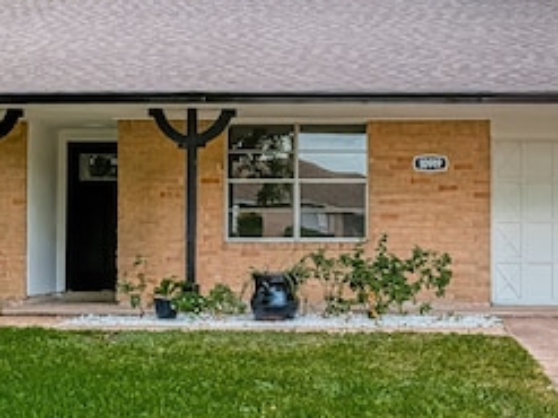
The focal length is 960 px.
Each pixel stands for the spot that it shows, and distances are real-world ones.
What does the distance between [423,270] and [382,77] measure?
2.27 metres

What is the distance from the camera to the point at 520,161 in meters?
11.6

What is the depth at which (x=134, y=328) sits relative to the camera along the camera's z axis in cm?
1006

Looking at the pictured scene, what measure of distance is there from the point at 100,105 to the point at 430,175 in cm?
399

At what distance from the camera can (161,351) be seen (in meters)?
8.33

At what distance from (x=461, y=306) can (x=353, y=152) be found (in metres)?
2.30

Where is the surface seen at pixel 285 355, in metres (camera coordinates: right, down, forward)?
(0.07, 1.20, 7.95)

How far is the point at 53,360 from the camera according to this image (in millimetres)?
7705

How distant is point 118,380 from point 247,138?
5.69m

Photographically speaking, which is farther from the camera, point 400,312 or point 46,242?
point 46,242

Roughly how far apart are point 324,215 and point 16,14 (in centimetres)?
613

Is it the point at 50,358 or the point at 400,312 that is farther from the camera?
the point at 400,312

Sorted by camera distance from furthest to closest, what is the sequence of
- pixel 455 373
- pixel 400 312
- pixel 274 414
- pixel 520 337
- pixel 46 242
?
pixel 46 242 > pixel 400 312 > pixel 520 337 > pixel 455 373 > pixel 274 414

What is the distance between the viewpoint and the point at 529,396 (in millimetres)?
6097

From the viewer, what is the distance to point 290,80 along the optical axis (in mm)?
11058

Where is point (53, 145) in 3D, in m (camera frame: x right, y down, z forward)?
(-2.99, -0.86, 13.08)

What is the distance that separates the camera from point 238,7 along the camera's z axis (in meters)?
14.5

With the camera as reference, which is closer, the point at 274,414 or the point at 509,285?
the point at 274,414

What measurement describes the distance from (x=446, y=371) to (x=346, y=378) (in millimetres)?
813

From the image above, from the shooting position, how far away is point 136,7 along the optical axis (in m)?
14.6

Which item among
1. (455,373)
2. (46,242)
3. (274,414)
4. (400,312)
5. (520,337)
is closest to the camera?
(274,414)

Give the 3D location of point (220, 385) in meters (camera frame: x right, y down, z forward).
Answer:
(-0.38, 1.18, 6.55)

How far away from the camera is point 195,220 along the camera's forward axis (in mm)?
11074
